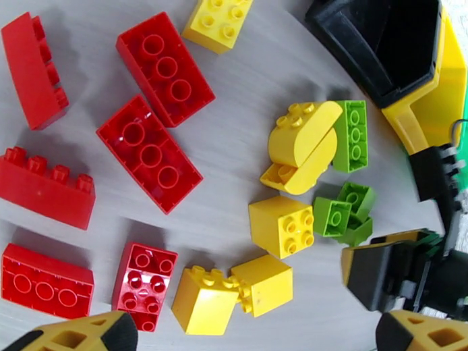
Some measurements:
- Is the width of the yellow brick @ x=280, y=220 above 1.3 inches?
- yes
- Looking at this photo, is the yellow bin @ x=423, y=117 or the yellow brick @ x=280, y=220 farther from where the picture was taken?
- the yellow bin
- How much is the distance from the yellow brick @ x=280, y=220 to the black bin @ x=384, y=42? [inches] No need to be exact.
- 10 inches
